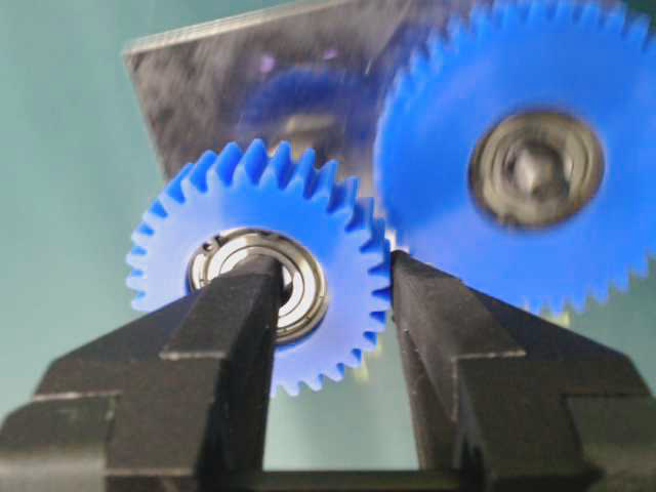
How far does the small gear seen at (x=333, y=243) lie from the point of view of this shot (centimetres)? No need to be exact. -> 16 centimetres
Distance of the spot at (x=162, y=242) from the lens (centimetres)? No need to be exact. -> 17 centimetres
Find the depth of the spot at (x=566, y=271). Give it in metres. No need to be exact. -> 0.18 metres
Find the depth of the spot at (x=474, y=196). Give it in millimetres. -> 176 millimetres
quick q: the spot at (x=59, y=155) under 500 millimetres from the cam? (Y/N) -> Y
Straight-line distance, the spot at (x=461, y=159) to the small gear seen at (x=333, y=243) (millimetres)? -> 40 millimetres
